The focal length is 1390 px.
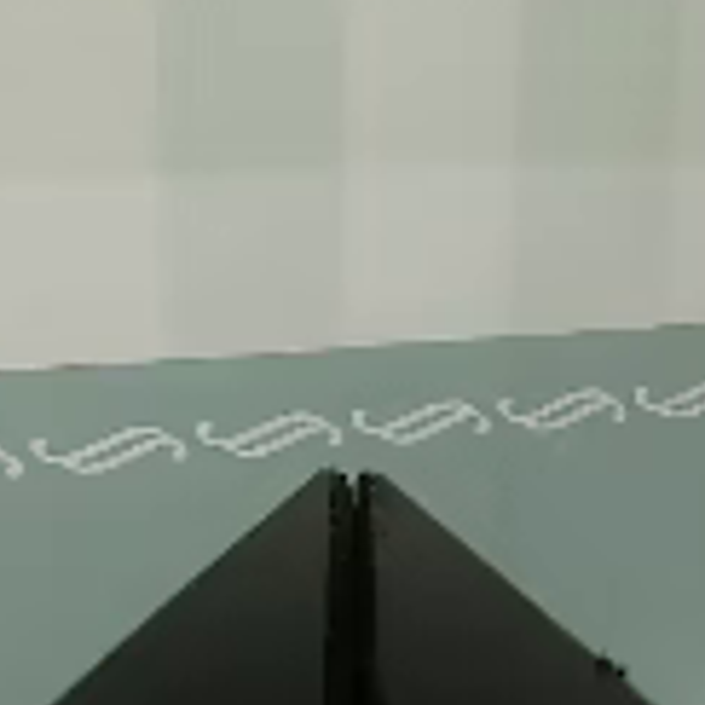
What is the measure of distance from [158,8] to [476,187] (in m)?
0.08

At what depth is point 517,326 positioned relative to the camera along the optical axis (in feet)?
1.03

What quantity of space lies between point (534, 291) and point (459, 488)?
0.05 meters

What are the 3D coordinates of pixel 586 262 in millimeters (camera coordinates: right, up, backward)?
(53, 20, -316)

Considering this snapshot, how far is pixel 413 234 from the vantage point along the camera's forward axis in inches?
11.92

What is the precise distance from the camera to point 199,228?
289 mm

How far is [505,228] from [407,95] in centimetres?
3.8

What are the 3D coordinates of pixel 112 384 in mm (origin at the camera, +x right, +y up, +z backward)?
(-50, -7, -292)

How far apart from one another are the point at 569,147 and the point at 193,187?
85 mm

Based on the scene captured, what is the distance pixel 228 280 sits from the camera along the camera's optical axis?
11.57 inches

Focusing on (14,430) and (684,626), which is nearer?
(14,430)

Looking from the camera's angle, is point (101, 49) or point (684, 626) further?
point (684, 626)

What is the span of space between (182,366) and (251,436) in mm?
22

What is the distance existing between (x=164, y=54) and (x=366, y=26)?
0.04 m

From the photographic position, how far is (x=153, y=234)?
28.7 centimetres

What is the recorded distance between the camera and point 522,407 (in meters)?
0.32

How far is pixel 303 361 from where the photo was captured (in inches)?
11.92

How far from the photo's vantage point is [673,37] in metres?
0.31

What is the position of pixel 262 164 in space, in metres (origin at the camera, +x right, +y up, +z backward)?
(-0.019, 0.039, -0.290)

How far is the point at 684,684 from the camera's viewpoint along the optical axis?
0.35 metres
